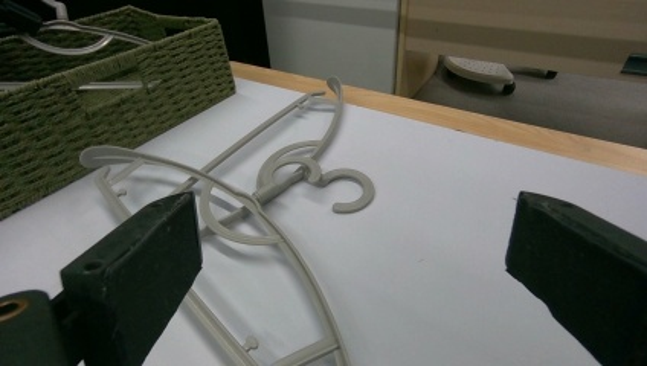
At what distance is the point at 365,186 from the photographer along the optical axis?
361mm

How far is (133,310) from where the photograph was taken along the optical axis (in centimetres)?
6.2

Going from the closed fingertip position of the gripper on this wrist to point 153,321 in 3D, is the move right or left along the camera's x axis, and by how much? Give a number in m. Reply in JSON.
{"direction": "left", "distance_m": 0.044}

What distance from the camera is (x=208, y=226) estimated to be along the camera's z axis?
326 mm

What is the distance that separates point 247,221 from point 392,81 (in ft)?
4.493

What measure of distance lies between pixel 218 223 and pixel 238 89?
337mm

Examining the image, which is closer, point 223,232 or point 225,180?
point 223,232

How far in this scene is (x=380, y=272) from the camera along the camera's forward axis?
283 mm

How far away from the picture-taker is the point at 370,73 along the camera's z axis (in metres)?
1.582

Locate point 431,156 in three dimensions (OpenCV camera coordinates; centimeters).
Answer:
(12.9, -3.2, 39.7)

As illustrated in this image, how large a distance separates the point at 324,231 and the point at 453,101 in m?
1.583

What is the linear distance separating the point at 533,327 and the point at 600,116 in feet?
5.590

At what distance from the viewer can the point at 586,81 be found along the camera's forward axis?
5.644ft

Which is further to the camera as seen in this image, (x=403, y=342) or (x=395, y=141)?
(x=395, y=141)

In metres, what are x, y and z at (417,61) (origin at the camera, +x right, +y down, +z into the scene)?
(0.468, -0.601, 1.642)

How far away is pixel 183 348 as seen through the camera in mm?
246

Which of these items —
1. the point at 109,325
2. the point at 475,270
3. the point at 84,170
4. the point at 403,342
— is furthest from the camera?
the point at 84,170

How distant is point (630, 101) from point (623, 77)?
0.629 meters

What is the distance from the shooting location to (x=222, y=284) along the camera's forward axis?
0.286 meters

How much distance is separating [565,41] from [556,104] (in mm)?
549

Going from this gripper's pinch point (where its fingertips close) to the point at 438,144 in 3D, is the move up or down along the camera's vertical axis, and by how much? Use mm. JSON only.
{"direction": "up", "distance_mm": 55}

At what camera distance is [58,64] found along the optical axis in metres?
0.564

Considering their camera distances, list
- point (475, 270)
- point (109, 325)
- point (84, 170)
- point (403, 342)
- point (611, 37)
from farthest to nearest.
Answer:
point (611, 37) → point (84, 170) → point (475, 270) → point (403, 342) → point (109, 325)

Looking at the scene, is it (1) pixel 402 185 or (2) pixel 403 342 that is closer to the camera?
(2) pixel 403 342

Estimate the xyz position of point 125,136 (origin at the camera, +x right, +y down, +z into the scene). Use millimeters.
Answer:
(-267, -63, 447)

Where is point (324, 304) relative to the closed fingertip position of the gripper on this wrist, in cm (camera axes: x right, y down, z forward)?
(-0.8, 8.9, 14.9)

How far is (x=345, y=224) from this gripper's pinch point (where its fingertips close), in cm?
21.7
